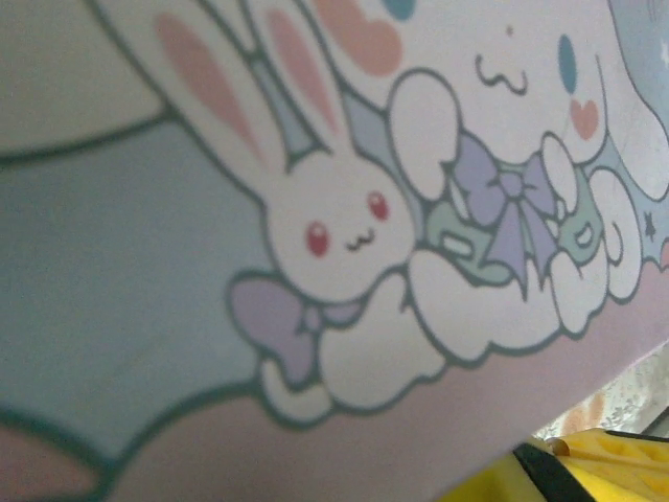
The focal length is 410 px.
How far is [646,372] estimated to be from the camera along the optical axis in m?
0.374
